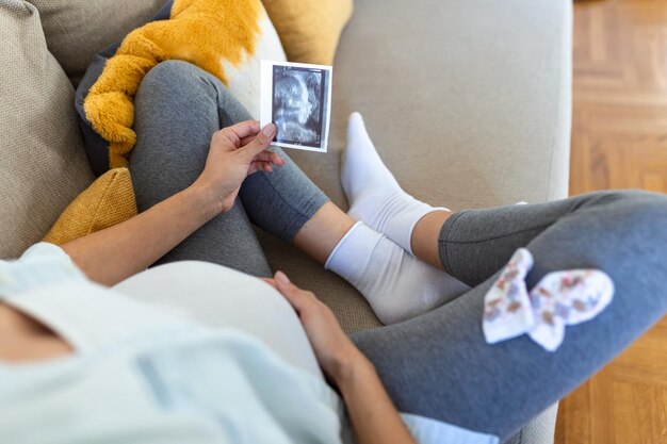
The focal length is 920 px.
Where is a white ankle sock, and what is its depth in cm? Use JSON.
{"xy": [390, 276], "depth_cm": 126.7}
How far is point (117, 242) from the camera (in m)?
1.15
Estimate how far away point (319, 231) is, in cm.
129.0
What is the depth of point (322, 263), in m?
1.32
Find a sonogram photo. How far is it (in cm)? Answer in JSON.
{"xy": [299, 104], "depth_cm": 124.5}
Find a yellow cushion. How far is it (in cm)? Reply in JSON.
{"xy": [96, 208], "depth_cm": 118.3}
